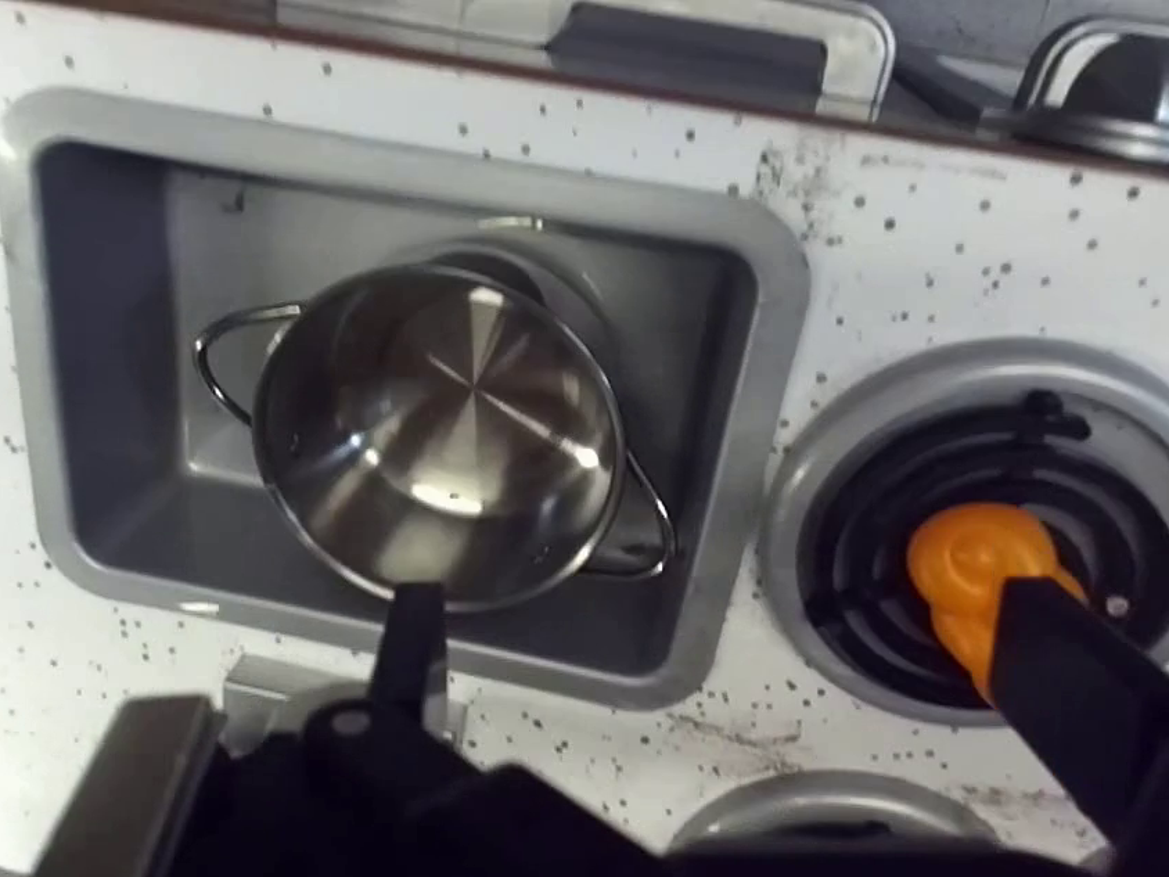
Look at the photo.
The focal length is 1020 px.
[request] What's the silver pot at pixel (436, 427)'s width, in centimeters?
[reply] approx. 13 cm
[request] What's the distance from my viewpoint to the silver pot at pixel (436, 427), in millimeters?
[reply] approx. 393 mm
